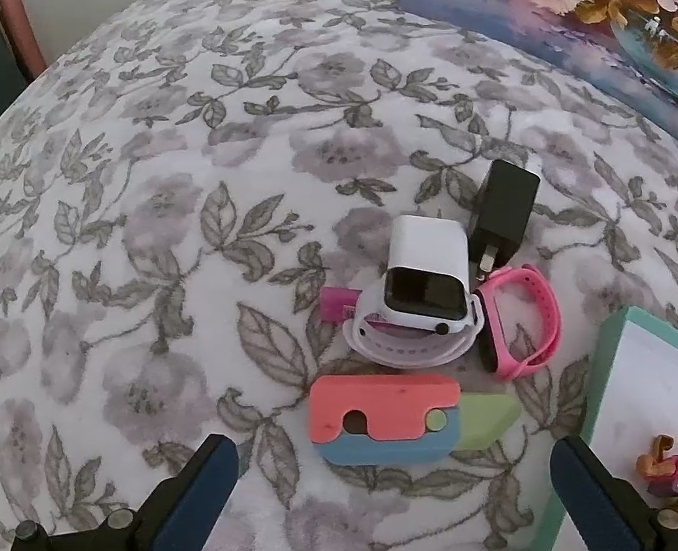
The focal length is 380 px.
**Question:** Taking pixel (464, 363) as the reference, how far behind it is pixel (557, 141) in depth, in millimeters?
**Answer:** around 76 mm

**Question:** how far away is pixel (91, 211) from the camera in this shot
Answer in millimeters.
**Answer:** around 256 mm

**Question:** Camera-wise, pixel (664, 83) or pixel (613, 531), which is closer?
**Answer:** pixel (613, 531)

**Question:** Of pixel (122, 507) and pixel (583, 332), is the latter farther from the camera? Return a boolean.
**Answer:** true

**Question:** Measure how far pixel (664, 83) and pixel (557, 141) are from each other. Answer in millimeters.
**Answer:** around 186 mm

**Question:** Distance from pixel (464, 363) to pixel (122, 507), in millimeters?
**Answer:** around 213 mm

